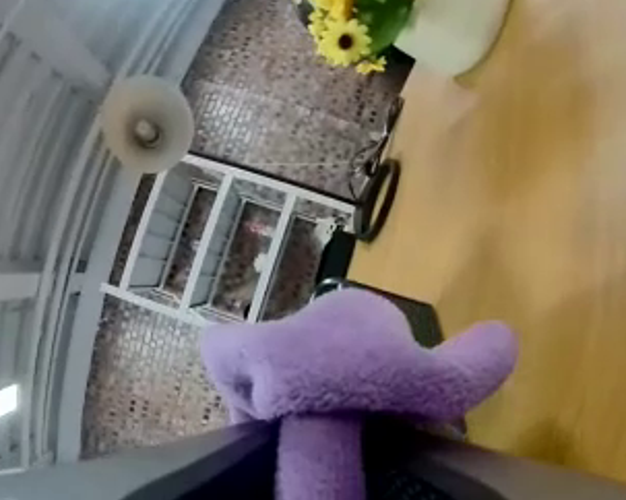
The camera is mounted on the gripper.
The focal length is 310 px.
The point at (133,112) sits 17 inches from the camera.
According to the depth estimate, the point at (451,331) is 7 inches from the camera.
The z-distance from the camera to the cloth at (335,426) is 3 inches.
